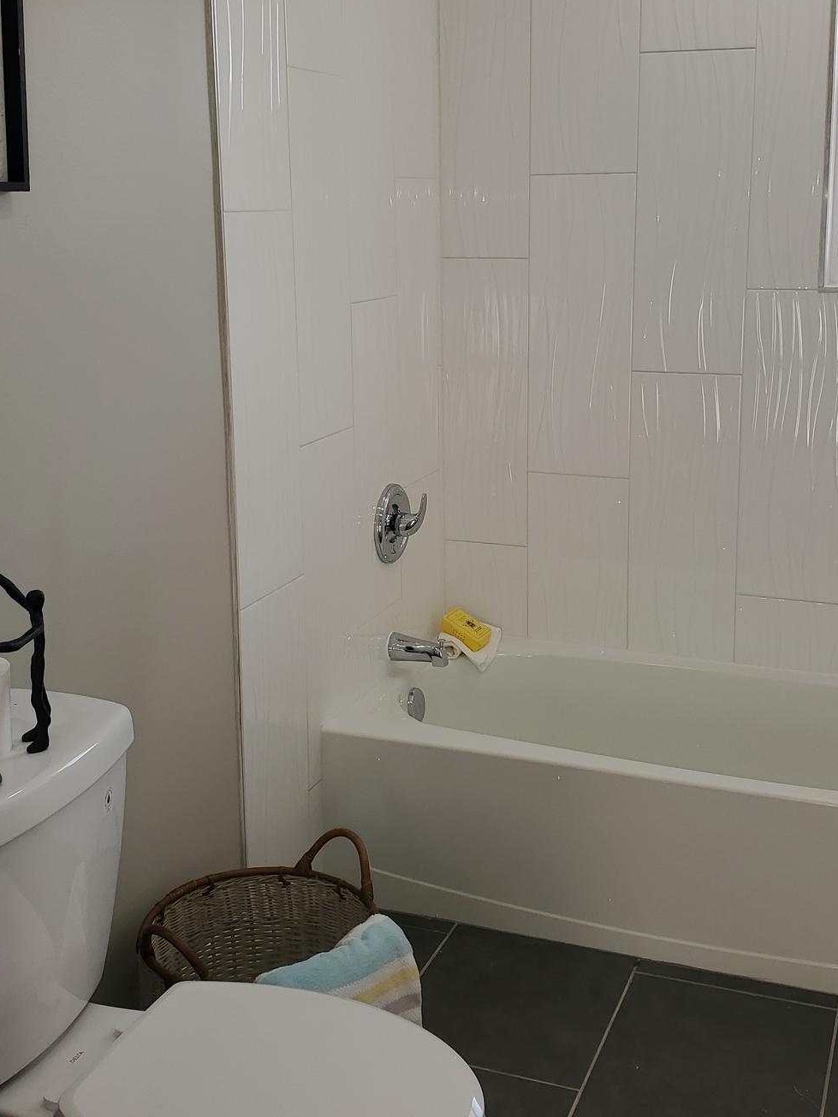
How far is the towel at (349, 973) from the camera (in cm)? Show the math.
Edge pixels: (255, 979), (422, 1022)
Real size ≈ 26.3 cm
Size in the image = √((422 - 255)² + (1022 - 979)²) = 172 px
Focal length ≈ 1320 px
Distance = focal length · real size / size in the image = 1320 · 26.3 / 172 = 201.8 cm
